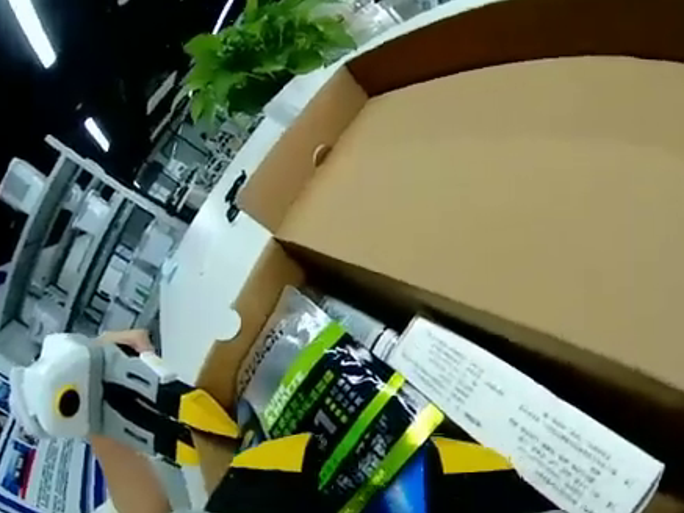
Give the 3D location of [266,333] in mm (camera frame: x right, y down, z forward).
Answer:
(-55, 55, 231)

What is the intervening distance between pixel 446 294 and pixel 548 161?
6.4 cm

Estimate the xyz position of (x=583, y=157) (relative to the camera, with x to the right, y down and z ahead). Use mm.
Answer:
(84, -38, 91)

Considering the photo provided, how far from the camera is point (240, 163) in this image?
1329 millimetres

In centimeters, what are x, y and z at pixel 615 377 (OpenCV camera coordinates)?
(7.1, 2.9, 5.9)

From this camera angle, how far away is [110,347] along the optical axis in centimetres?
20.5

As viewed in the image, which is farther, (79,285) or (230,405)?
(79,285)

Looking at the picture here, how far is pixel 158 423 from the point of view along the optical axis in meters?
0.196

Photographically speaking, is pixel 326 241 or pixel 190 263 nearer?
pixel 326 241

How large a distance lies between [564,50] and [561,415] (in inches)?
7.04

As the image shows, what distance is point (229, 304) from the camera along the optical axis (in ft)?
1.726

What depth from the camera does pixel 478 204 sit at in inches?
4.52

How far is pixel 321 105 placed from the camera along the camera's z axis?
0.842 feet

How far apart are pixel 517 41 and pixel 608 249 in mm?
147

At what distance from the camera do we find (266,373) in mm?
201

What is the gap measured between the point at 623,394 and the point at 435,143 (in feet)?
0.466

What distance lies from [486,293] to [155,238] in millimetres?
2432

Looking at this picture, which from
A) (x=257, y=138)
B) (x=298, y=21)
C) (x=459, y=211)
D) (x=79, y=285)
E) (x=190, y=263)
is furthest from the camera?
(x=79, y=285)

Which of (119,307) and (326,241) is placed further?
(119,307)

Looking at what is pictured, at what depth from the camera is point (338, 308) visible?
23.9cm

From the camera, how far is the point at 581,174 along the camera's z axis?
88 millimetres

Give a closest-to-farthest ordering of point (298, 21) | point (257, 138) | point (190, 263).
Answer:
point (298, 21), point (190, 263), point (257, 138)

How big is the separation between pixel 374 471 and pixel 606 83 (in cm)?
19.9
